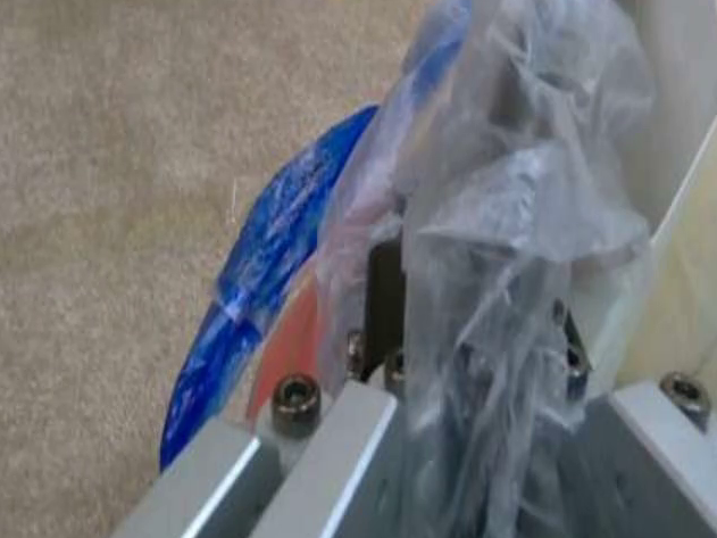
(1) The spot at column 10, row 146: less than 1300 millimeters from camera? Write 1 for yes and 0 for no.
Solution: 1
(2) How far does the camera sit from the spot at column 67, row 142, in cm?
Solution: I'd estimate 53.2 centimeters.
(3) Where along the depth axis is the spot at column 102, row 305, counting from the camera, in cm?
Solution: Approximately 45.2 centimeters.
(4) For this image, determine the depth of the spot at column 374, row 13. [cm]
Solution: It's about 80.4 centimeters away.
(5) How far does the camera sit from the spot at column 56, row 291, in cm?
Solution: Close to 45.0 centimeters.
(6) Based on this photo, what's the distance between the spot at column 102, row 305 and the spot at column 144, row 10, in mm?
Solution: I get 340 millimeters.
